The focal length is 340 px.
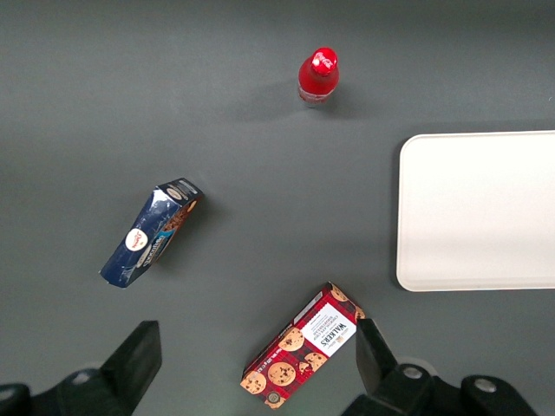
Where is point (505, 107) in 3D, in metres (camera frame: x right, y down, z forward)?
(0.356, -0.166, 0.528)

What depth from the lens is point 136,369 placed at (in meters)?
0.124

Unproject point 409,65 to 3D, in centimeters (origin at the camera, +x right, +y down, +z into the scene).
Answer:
(20.2, -22.9, 52.0)

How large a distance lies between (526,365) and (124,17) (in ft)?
2.962

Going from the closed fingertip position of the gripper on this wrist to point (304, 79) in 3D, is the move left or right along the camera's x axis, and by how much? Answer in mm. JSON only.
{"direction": "right", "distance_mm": 43}

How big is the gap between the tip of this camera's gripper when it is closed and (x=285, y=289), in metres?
0.441

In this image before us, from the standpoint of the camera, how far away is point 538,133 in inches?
21.02

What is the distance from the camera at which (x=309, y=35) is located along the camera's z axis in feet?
1.689

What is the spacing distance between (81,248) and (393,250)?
54.5 cm

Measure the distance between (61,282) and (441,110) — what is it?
71.7 cm

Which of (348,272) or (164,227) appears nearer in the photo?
(164,227)

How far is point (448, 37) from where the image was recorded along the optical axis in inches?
20.12

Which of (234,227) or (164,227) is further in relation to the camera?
(234,227)

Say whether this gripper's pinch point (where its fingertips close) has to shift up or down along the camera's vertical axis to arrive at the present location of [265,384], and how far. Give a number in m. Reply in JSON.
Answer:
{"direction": "down", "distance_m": 0.234}

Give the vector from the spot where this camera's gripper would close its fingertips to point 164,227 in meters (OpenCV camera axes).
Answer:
(-0.147, -0.032, 0.298)

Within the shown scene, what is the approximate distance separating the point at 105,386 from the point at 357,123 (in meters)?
0.513

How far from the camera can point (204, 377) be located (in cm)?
63.1

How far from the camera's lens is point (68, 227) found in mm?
584

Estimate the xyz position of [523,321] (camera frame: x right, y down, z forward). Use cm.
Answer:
(43.1, 19.2, 59.2)

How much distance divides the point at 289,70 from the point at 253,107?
0.262ft

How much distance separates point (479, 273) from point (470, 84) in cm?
31.5

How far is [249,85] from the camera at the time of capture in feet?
1.742

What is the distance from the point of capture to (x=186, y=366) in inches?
24.71

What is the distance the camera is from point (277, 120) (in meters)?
0.540

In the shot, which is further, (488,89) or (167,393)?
(167,393)
